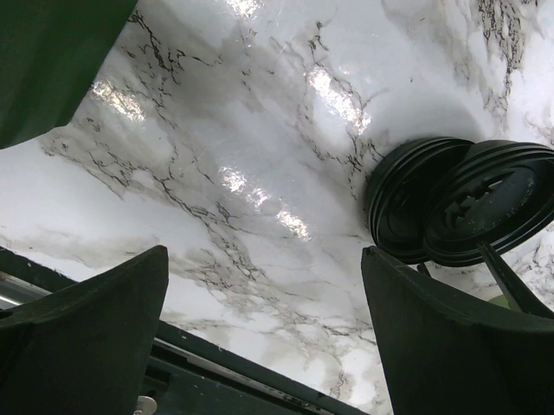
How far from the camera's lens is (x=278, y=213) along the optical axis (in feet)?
0.762

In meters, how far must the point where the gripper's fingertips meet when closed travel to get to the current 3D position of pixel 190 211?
0.088

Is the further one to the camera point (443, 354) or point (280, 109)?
point (280, 109)

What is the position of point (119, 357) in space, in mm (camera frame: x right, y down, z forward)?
(-49, 45, 104)

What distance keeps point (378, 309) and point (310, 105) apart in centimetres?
12.6

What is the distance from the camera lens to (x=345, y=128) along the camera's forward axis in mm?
212

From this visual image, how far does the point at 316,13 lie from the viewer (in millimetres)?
178

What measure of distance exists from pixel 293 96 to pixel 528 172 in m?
0.140

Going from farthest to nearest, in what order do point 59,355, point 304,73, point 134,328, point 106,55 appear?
point 304,73 > point 106,55 > point 134,328 > point 59,355

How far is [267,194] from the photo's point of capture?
0.223 meters

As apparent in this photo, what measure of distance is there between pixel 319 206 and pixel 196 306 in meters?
0.121

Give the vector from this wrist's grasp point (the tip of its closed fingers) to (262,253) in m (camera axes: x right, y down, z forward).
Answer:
(-0.006, 0.012, 0.096)

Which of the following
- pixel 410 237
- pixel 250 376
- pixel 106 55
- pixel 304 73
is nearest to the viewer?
pixel 106 55

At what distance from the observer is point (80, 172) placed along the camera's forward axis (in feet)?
0.635

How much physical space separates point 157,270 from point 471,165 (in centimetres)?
16.7

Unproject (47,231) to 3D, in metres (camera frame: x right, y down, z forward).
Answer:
(-0.143, 0.012, 0.206)

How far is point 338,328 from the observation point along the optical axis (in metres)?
0.300

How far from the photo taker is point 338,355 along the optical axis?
31.9 centimetres

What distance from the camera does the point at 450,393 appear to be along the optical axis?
0.074 metres

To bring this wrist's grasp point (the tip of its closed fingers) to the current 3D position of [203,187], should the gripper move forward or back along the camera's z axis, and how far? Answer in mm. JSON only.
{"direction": "forward", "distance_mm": 63}

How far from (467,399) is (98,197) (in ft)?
0.671

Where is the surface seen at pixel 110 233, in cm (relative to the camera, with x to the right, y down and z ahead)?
(-10.8, 1.4, 21.5)

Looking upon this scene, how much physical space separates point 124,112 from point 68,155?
40mm

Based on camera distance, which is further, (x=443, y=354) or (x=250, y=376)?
(x=250, y=376)

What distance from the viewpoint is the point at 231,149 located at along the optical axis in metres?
0.204

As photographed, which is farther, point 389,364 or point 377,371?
point 377,371

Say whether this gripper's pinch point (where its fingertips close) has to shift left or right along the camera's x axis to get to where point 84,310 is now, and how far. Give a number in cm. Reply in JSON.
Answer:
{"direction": "left", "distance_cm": 4.3}
